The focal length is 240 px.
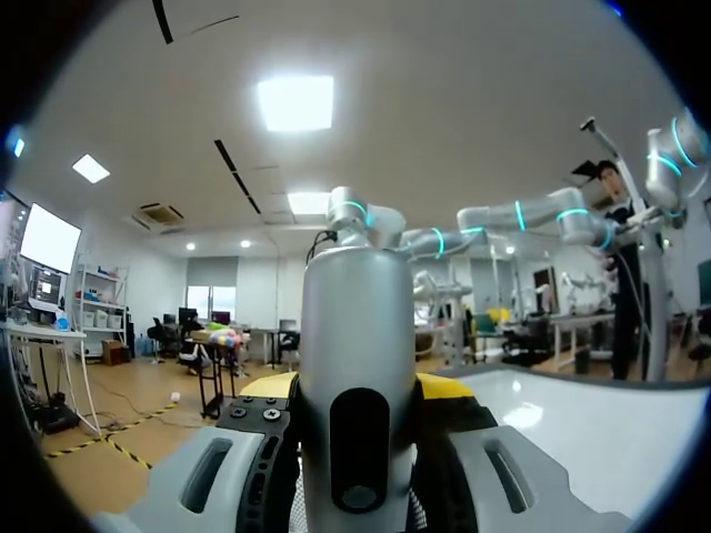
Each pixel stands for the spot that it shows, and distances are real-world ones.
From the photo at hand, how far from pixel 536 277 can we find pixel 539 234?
3.326 ft

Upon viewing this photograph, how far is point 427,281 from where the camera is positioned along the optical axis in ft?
5.29

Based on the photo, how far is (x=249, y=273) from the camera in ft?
15.55

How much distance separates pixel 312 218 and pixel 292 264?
5.061 ft

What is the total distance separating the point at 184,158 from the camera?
181.0 cm

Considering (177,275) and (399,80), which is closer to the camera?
(399,80)

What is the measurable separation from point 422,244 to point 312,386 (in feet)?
2.22

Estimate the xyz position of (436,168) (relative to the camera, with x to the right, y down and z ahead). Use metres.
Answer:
(0.892, -1.271, 2.506)

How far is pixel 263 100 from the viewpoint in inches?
53.33

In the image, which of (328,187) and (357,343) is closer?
(357,343)

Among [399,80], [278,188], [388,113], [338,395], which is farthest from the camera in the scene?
[278,188]

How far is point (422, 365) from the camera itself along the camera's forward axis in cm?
390.9

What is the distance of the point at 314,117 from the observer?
1650mm

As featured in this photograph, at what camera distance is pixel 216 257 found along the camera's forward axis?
468.2 centimetres

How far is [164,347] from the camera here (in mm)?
3337

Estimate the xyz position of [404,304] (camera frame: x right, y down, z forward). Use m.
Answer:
(0.017, 0.012, 0.092)

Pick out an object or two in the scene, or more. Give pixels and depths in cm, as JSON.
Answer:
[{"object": "silver probe", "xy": [356, 334], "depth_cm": 8.1}]

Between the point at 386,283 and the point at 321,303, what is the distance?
0.084ft
